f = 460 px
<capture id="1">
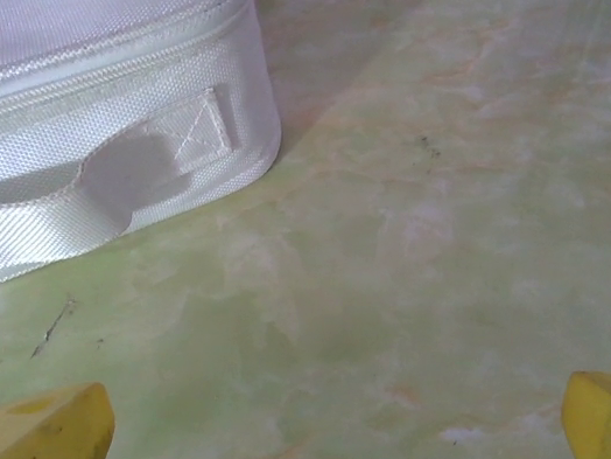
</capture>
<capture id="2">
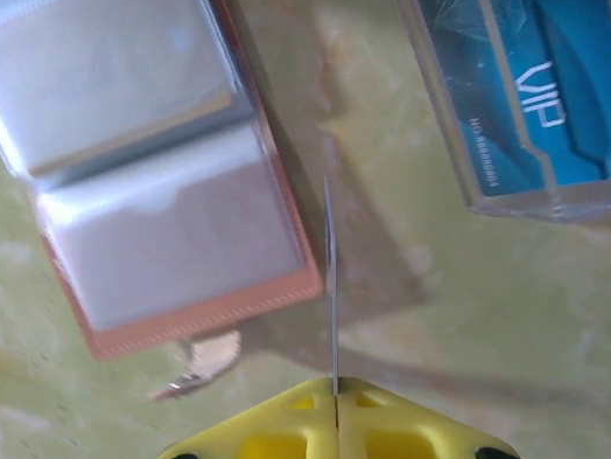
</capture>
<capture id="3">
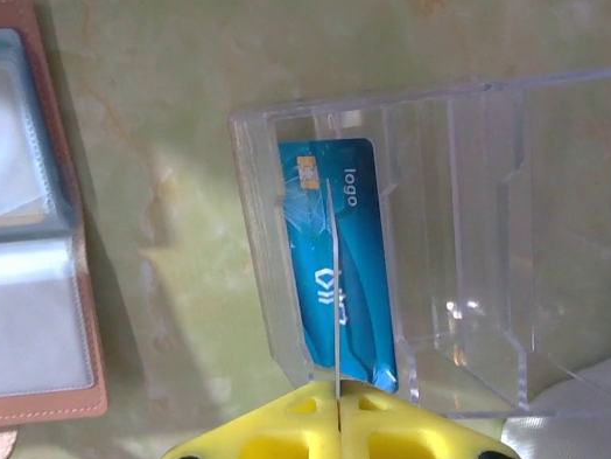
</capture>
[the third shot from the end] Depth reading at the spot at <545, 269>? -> 182 mm
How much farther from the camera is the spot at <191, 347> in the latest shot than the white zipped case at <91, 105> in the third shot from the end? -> 33 mm
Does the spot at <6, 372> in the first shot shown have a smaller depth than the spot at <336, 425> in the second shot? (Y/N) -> N
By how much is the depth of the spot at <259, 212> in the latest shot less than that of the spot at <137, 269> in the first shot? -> 28 mm
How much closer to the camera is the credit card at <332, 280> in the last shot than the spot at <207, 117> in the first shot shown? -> 34 mm
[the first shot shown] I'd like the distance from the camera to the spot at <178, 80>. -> 172 mm
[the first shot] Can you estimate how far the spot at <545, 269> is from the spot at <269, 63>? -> 213 mm
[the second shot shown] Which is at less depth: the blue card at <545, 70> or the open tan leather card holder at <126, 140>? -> the blue card
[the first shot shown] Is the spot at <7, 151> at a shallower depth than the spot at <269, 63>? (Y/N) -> Y
